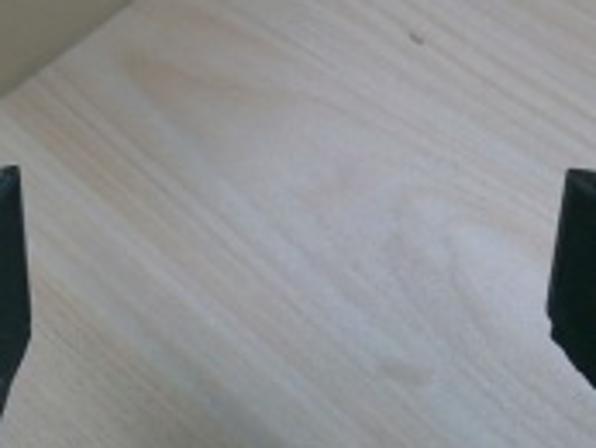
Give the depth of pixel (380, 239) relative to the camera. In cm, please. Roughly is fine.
17 centimeters
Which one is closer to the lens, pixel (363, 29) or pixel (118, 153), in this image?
pixel (118, 153)
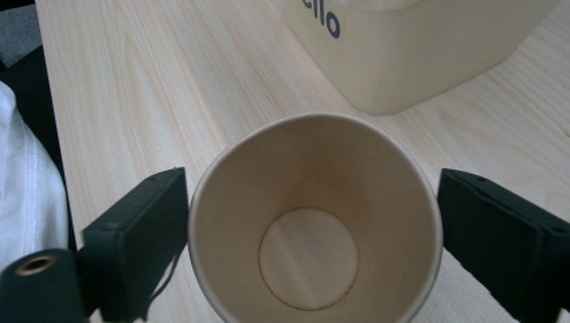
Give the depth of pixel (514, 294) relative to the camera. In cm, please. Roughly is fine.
6 centimeters
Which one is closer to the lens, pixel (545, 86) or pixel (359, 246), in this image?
pixel (359, 246)
